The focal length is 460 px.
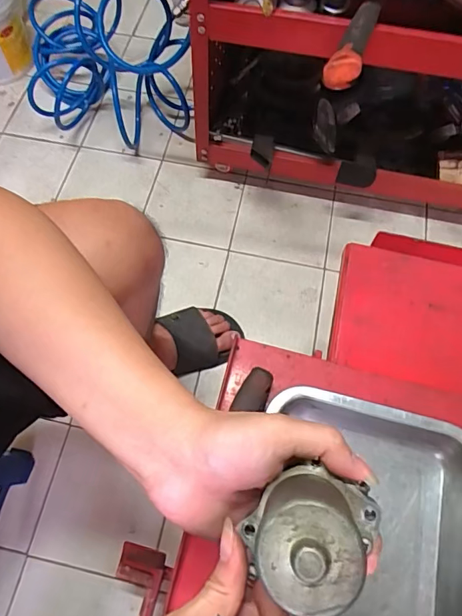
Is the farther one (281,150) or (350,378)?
(281,150)

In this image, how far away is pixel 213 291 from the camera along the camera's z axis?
908mm

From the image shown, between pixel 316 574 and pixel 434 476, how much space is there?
0.325 metres

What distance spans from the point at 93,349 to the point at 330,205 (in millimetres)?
810

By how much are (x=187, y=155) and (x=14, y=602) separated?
889 mm

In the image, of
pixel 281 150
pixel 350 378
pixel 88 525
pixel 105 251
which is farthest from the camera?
pixel 281 150

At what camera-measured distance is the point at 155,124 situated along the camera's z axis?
3.489 feet

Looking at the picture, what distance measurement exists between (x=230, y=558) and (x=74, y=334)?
15.8 centimetres

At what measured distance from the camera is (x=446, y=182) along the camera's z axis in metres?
0.904

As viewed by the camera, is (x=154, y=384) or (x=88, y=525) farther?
(x=88, y=525)

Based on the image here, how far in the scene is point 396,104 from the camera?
1.023m

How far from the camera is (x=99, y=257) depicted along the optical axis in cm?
37.3

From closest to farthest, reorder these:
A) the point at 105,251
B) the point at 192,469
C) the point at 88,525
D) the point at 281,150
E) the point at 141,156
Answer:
the point at 192,469
the point at 105,251
the point at 88,525
the point at 281,150
the point at 141,156

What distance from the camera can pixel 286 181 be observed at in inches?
39.89

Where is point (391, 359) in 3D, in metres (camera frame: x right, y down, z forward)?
(0.182, 0.057, 0.534)

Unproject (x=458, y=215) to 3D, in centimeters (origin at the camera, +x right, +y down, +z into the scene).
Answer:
(48.9, -20.2, 99.5)

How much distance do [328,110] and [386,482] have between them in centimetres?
73.8

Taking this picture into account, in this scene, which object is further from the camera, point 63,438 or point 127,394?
point 63,438

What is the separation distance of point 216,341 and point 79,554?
397 millimetres

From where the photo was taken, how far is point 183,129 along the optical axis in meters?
1.063

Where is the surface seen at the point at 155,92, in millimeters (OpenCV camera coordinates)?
(-176, -506, 1041)

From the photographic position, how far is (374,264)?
588mm

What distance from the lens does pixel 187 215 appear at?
3.168ft
